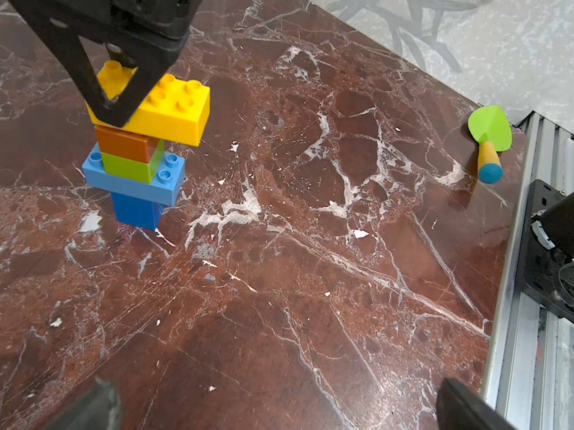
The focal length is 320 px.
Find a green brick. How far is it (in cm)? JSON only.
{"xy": [133, 169], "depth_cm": 21.8}
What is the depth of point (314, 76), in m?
0.471
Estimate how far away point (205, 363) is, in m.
0.226
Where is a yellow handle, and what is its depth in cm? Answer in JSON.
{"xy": [487, 158], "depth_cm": 41.0}
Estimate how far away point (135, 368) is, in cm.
21.4
